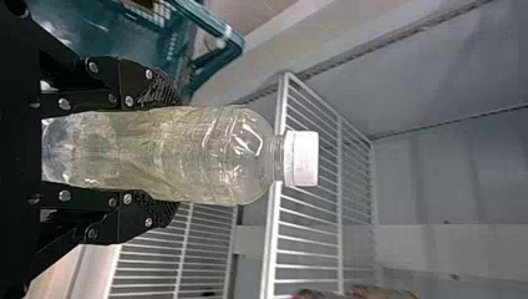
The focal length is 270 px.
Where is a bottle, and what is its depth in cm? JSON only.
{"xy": [197, 155], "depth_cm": 13.6}
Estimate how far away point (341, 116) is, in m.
0.531
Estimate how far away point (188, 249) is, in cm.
74.7
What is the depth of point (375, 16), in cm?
31.7
